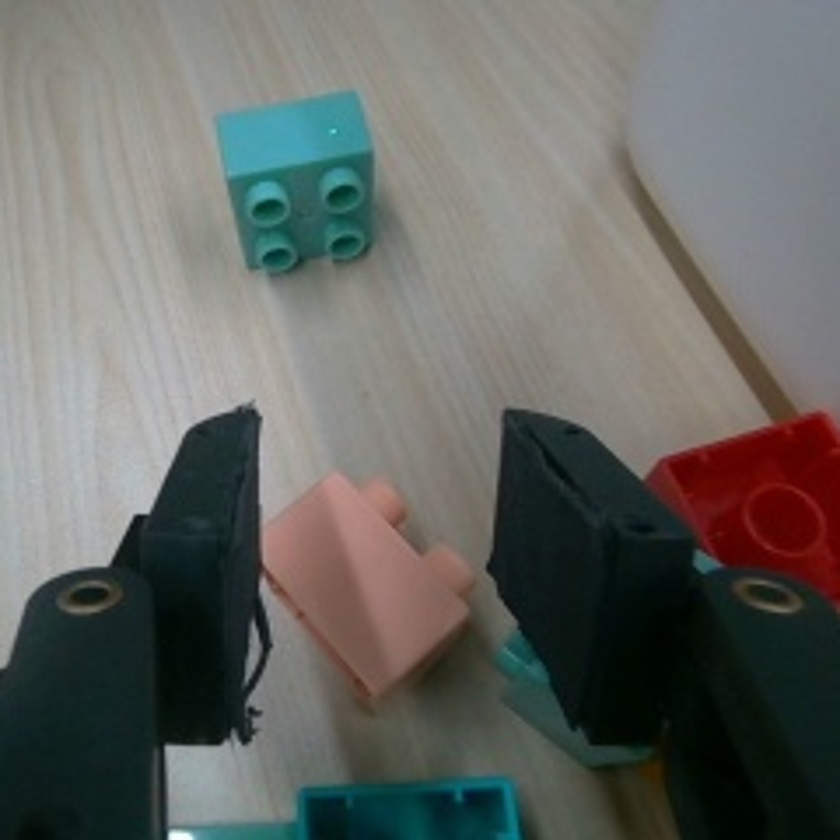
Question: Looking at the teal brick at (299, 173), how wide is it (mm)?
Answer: 30mm

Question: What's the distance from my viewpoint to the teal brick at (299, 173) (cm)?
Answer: 15.9cm

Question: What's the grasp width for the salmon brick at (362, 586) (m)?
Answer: 0.021m

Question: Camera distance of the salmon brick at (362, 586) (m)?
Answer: 0.117m

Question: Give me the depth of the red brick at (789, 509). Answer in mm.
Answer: 128mm

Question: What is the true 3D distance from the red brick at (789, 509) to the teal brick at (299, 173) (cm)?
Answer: 11.1cm

